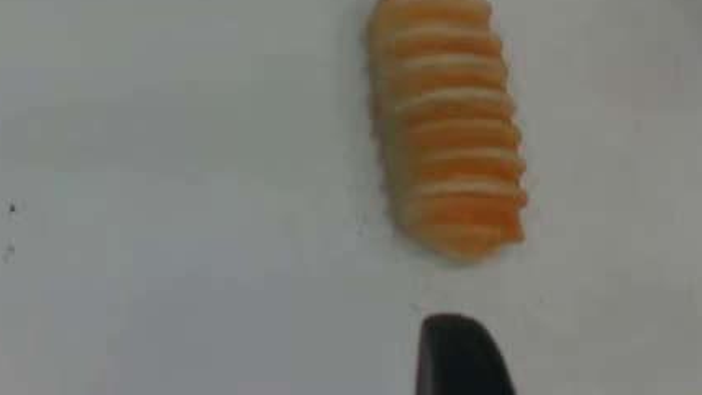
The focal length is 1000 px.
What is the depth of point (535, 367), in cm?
46.2
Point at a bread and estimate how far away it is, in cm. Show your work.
Location: (446, 113)
Opposite edges: (374, 130), (514, 105)
Size in the image = √((514 - 374)² + (130 - 105)²) = 142 px
Physical size ≈ 7.0 cm
Distance from the camera = focal length · physical size / size in the image = 1000 · 7.0 / 142 = 49.3 cm
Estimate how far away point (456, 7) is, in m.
0.492
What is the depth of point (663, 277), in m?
0.483
